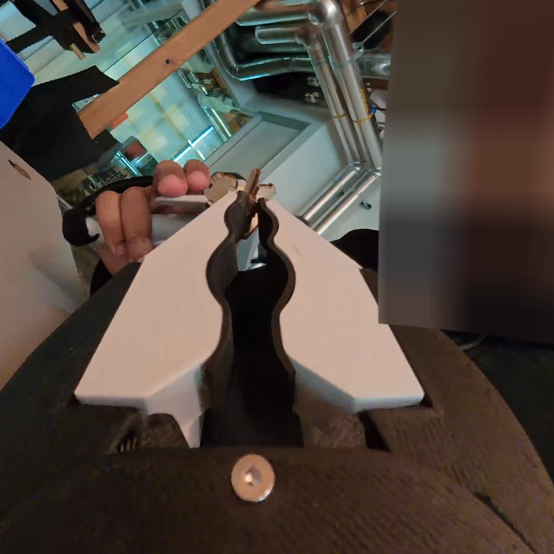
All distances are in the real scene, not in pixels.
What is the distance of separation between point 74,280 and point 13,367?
169 millimetres

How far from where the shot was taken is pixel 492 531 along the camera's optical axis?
0.051 m

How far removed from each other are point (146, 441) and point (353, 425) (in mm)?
34

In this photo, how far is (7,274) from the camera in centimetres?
23.6

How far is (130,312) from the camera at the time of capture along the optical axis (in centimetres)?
8.1

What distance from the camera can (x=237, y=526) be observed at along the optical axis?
0.163 feet

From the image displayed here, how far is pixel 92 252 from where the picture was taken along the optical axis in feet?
6.365

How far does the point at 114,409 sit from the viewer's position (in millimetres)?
65

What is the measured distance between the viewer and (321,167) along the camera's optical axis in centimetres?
354.7

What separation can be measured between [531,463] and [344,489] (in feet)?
0.103

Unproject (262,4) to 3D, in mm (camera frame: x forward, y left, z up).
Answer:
(2685, 121, 2246)

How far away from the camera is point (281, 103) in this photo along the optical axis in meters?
3.931

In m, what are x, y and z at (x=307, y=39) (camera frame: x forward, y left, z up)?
(2.557, -0.234, 1.835)

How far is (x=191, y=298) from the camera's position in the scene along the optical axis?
8.6cm

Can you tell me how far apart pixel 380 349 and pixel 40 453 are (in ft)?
0.205

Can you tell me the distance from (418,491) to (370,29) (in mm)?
3552

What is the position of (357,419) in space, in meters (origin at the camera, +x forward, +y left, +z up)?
(0.065, -0.013, -0.023)

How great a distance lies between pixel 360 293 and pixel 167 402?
0.050 m
